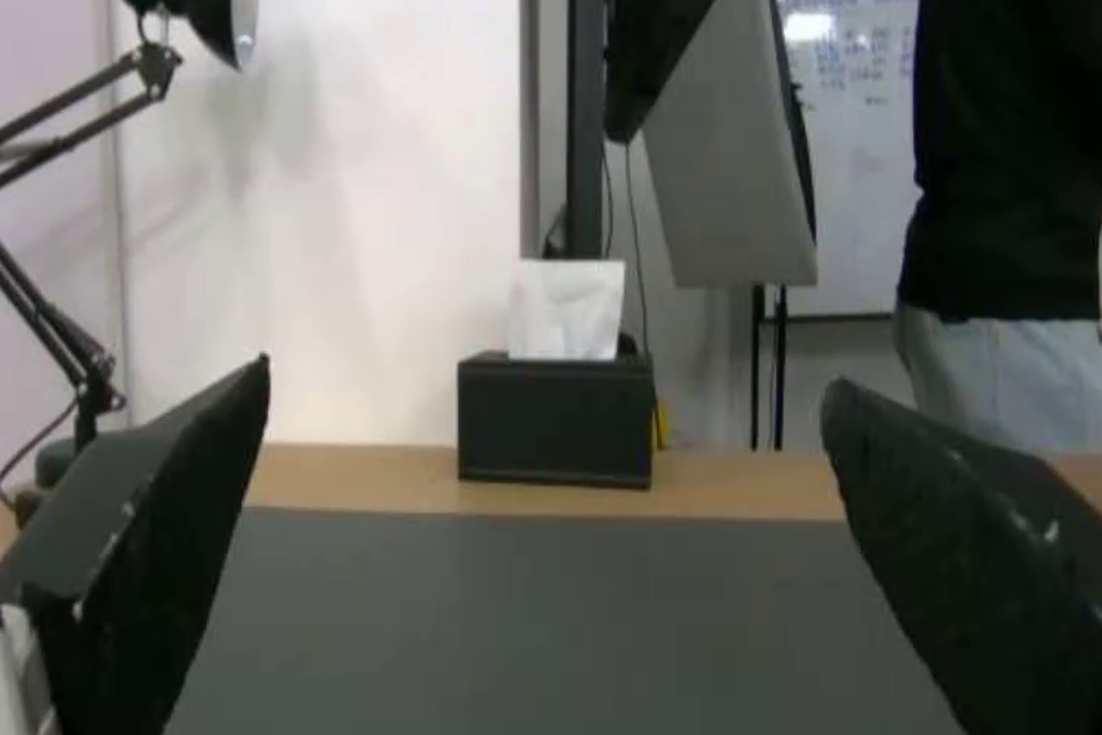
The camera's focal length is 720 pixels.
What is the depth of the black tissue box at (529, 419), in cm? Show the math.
Actual span ≈ 19.7 cm
Edges: (459, 418), (653, 422)
Span in the image = √((653 - 459)² + (422 - 418)²) = 194 px
Depth = focal length · actual span / span in the image = 720 · 19.7 / 194 = 73.1 cm
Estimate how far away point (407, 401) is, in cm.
93.1
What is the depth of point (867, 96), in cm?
265.5
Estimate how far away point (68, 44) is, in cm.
88.2
